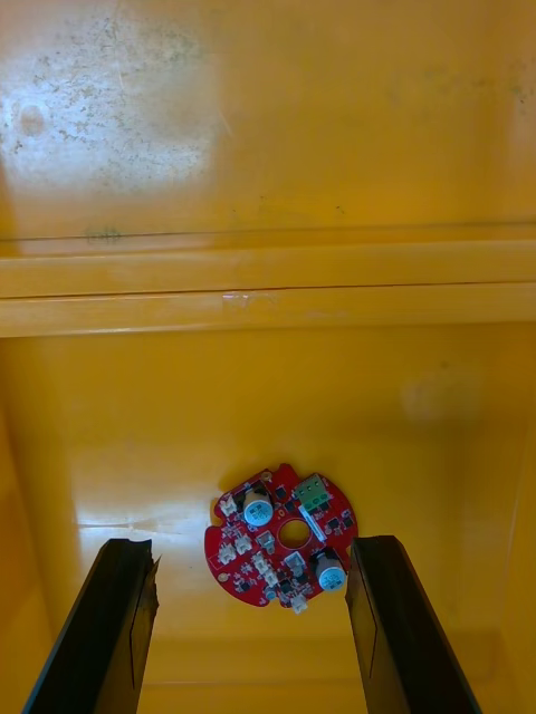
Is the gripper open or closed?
It is open.
what is distance of the surface at (53, 125) to the camera
Along the camera's viewing axis, the surface at (53, 125) is 20.8 cm out.
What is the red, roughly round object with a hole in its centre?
It is a printed circuit board fitted with electronic components.
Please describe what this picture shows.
The picture shows two dark gripper fingers on either side of a red, roughly round circuit board that lies on a glossy yellow-orange surface with raised edges.
Identify the one closer to the camera: the surface at (420, 293) or the surface at (47, 434).
Of the surface at (47, 434) and the surface at (420, 293), the one nearer the lens is the surface at (420, 293).
Which of the two, the round red circuit board @ (283, 536) or the surface at (65, 267), is further from the camera?
In this photo, of the round red circuit board @ (283, 536) and the surface at (65, 267), the more distant one is the round red circuit board @ (283, 536).
